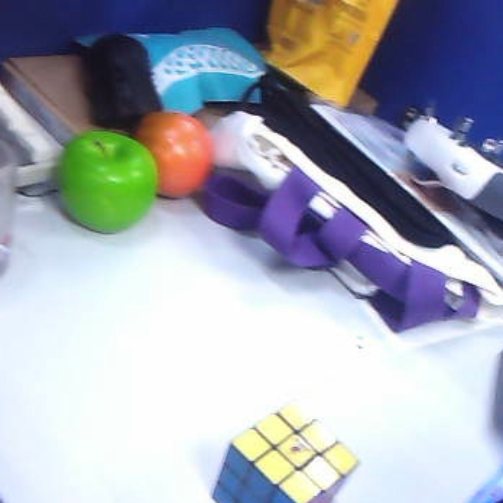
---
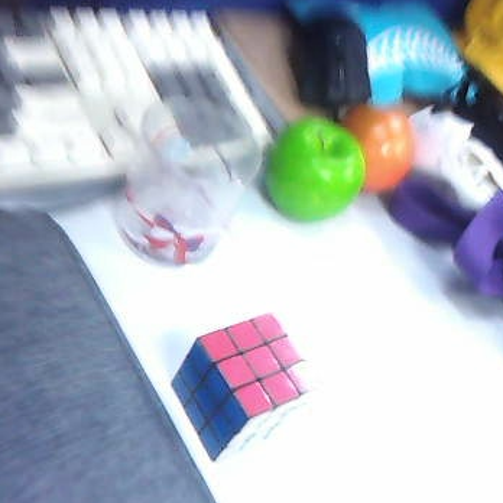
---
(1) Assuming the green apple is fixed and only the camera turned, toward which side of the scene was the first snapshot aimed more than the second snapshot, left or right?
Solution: right
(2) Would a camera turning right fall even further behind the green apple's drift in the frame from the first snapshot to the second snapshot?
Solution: no
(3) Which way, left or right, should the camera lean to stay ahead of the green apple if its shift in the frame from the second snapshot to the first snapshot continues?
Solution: left
